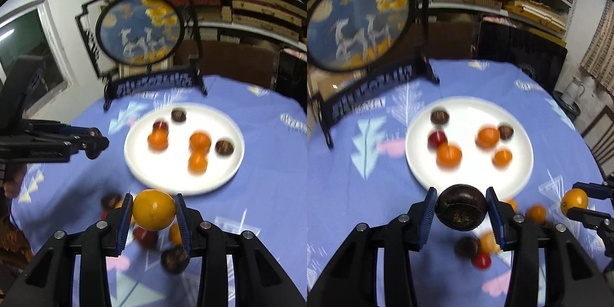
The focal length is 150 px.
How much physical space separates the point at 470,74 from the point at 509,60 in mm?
1981

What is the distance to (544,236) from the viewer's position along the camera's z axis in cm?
6.2

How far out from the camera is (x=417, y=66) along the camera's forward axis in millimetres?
406

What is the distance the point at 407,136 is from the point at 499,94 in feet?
1.046

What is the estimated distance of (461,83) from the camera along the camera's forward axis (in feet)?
1.453

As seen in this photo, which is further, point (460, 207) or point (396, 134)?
point (396, 134)

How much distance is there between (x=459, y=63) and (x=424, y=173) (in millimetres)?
511

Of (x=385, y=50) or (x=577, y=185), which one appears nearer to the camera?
(x=577, y=185)

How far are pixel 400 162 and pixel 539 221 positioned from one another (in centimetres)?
27.9

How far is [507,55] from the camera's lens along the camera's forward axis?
1.874 meters

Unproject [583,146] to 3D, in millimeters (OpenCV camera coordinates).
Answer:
(397, -23, 346)

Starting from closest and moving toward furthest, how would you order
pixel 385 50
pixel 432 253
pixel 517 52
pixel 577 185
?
pixel 577 185 < pixel 432 253 < pixel 385 50 < pixel 517 52

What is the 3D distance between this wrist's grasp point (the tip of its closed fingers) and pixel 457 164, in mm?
122

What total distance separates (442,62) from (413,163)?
50.3cm

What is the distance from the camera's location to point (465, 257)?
188 mm

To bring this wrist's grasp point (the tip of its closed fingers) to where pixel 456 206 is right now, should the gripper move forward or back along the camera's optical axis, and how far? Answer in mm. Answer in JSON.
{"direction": "back", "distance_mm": 31}

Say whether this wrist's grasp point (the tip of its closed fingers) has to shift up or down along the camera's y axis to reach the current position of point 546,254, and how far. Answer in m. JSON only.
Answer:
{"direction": "down", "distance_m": 0.020}

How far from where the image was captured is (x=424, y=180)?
22.0 cm

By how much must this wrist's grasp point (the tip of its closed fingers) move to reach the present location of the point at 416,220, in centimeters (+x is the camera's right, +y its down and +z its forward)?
(-2.6, 0.3, -5.3)

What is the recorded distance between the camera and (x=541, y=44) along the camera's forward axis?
3.850 feet

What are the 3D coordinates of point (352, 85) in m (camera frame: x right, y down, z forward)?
(-0.290, -0.185, 0.275)

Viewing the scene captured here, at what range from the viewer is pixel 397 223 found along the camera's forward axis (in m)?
0.071

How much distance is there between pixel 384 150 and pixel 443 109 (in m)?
0.154

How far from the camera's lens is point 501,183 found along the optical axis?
259mm

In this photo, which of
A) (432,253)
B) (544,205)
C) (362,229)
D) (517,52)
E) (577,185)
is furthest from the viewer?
(517,52)

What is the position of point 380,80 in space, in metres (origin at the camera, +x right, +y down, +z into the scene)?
(-0.235, -0.216, 0.340)

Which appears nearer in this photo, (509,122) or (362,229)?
(362,229)
